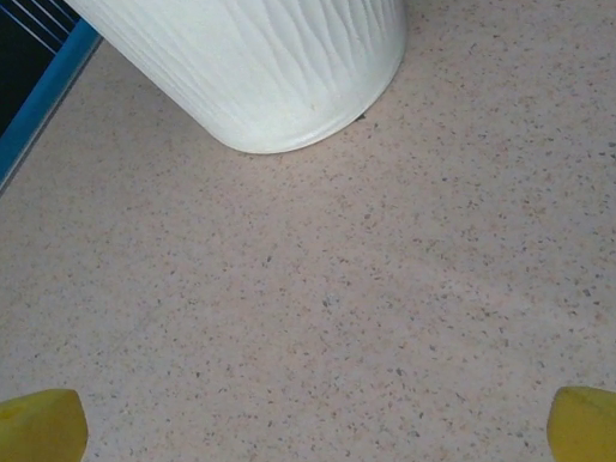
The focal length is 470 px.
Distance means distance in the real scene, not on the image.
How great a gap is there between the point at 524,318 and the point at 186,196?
1.000 ft

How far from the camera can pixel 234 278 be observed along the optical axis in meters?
0.383

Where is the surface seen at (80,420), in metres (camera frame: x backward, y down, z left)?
(-0.093, 0.038, 0.046)

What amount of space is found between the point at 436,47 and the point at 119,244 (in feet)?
1.122

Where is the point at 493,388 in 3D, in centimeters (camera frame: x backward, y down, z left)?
(-27.8, 9.4, -11.1)

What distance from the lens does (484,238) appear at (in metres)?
0.317

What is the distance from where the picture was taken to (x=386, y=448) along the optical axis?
11.26 inches

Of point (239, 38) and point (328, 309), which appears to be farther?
point (328, 309)

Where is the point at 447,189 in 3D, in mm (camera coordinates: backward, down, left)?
(-343, -30, -102)

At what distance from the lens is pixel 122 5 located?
267mm

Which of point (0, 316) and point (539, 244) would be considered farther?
point (0, 316)

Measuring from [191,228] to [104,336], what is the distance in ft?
0.400

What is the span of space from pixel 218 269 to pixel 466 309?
20.0 cm

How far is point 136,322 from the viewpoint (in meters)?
0.404

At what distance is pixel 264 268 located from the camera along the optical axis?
376mm

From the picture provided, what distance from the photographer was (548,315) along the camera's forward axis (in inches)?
11.14

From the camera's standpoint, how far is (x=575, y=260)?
290 mm

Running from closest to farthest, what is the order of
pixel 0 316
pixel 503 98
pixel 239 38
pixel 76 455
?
pixel 76 455, pixel 239 38, pixel 503 98, pixel 0 316

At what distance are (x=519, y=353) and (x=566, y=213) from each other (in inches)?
3.83

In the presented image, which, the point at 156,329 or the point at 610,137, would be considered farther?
the point at 156,329

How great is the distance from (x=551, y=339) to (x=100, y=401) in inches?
13.54

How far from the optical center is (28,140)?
599 mm

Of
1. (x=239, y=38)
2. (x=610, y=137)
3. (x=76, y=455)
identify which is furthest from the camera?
(x=610, y=137)
